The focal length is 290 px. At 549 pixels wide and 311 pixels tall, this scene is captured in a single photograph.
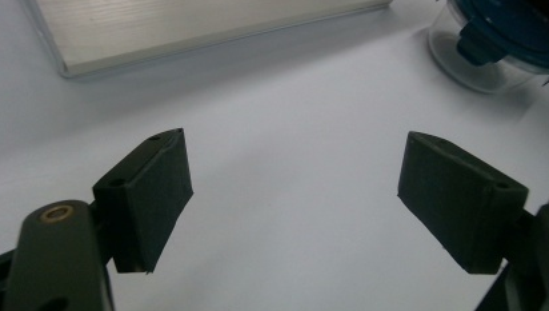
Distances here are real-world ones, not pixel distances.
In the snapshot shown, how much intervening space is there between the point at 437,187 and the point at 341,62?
0.245m

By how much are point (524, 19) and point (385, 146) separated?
0.248m

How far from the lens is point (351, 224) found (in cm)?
21.4

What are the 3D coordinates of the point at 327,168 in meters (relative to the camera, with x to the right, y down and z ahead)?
(0.042, 0.011, 0.233)

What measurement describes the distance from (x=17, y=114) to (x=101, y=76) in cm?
5.7

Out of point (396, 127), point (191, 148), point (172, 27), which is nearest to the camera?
point (191, 148)

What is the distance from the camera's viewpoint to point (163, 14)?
24.6 cm

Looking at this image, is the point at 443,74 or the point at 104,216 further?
the point at 443,74

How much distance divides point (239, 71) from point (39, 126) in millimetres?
151

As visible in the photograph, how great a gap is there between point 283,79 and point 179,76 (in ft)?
0.303

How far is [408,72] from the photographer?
33.4 cm

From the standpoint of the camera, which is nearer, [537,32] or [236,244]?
[236,244]

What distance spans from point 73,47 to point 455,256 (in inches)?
9.98

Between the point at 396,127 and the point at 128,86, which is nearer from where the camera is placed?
the point at 128,86

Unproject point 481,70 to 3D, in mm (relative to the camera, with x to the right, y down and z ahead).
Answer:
(263, -108, 362)

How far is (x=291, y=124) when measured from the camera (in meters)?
0.245

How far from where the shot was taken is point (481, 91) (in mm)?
350

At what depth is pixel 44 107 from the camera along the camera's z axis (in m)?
0.191

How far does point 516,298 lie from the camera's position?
0.215 ft

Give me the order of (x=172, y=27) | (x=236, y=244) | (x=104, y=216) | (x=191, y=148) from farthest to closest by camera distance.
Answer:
1. (x=172, y=27)
2. (x=191, y=148)
3. (x=236, y=244)
4. (x=104, y=216)

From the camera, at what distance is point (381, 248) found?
0.211 m

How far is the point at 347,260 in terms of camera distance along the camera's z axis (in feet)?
0.652

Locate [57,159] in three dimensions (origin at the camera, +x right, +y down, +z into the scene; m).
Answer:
(-0.133, 0.002, 0.177)
